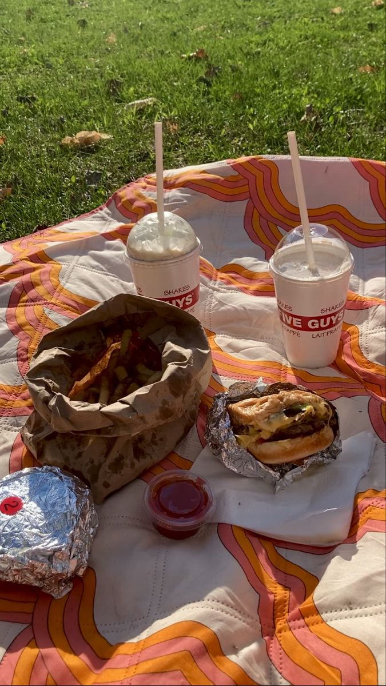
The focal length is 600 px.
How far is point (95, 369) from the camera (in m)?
0.650
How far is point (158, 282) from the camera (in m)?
0.750
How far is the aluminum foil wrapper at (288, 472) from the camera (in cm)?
60.5
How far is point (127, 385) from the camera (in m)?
0.606
